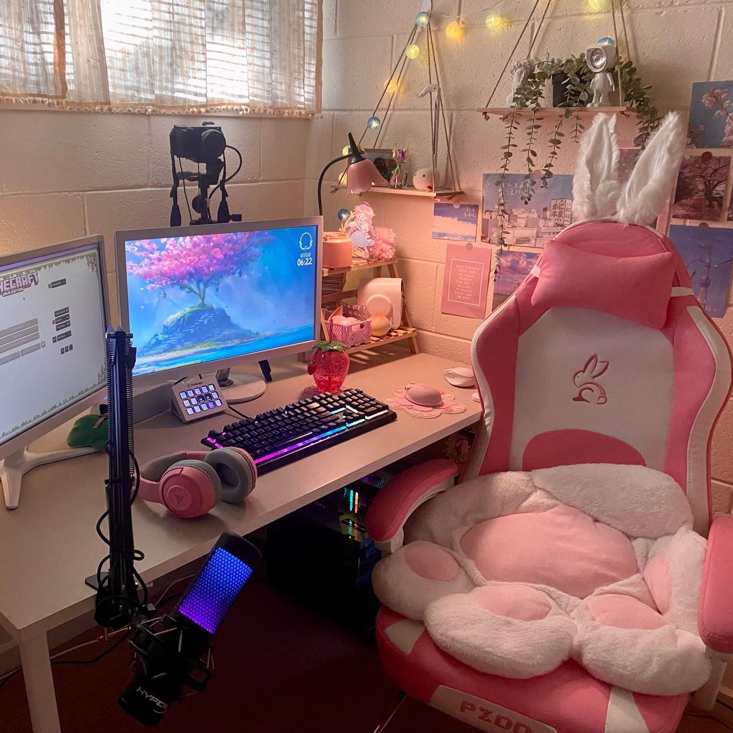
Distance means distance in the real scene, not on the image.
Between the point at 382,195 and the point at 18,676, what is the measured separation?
1667 millimetres

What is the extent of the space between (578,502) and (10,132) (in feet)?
4.90

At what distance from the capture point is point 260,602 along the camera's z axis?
207cm

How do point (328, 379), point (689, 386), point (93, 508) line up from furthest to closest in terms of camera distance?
point (328, 379), point (689, 386), point (93, 508)

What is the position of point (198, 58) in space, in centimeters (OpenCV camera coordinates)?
(-45, -82, 184)

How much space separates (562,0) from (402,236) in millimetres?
764

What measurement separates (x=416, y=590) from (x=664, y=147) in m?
1.01

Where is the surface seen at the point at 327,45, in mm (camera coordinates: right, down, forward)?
(-121, -999, 2162)

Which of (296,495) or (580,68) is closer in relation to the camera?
(296,495)

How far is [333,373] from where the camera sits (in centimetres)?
174

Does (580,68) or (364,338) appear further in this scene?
(364,338)

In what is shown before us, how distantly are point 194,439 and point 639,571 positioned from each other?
0.97 m

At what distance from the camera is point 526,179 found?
1.80m

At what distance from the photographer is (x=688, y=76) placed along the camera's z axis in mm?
1575

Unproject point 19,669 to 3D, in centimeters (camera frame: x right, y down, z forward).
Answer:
(-91, 79, 181)

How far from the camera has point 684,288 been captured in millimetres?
1433

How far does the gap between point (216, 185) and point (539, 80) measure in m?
0.90

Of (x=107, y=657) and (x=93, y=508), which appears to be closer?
(x=93, y=508)

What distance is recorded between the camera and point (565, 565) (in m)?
1.40

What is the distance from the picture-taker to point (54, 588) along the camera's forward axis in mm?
993

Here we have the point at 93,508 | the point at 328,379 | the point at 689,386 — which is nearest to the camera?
the point at 93,508

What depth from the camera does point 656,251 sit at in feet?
4.75

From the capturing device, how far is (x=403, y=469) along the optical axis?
204 cm
